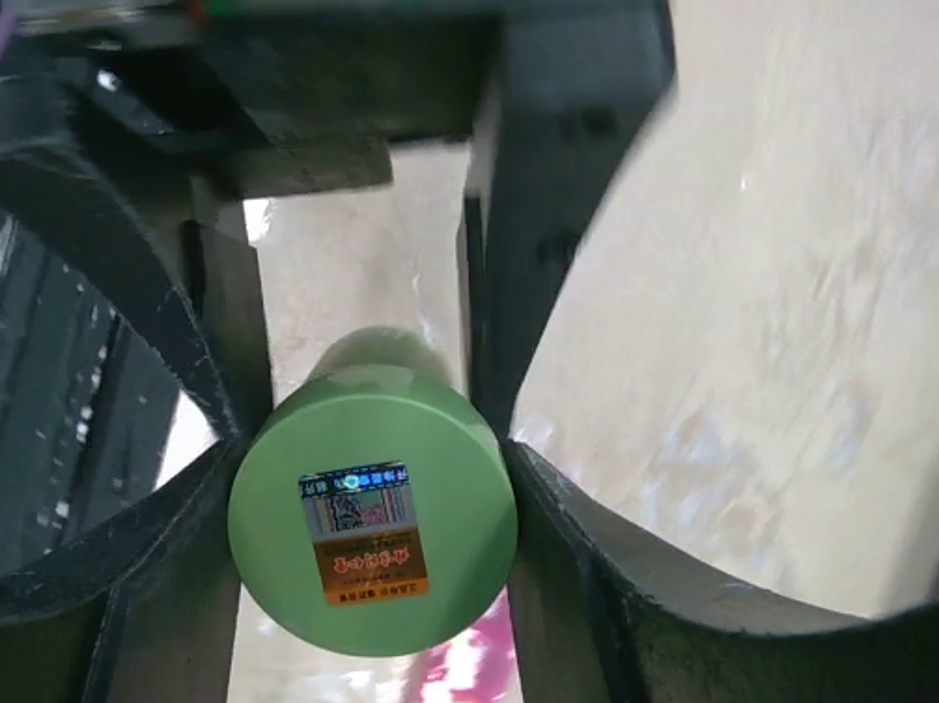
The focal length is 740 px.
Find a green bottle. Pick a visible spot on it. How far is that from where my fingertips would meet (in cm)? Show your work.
Where the fingertips would meet: pixel (375, 458), depth ≈ 14.9 cm
Green bottle: pixel (374, 517), depth ≈ 12.2 cm
Forward = object depth − fingertip depth = 12.2 − 14.9 = -2.7 cm
Right of the fingertips ≈ 0.0 cm
Down from the fingertips ≈ 0.7 cm
Total distance = √(forward² + right² + down²) = √((-2.7)² + 0.0² + 0.7²) = 2.8 cm
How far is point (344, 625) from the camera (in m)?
0.128
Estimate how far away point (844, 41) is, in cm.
39.2
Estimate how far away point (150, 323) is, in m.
0.139
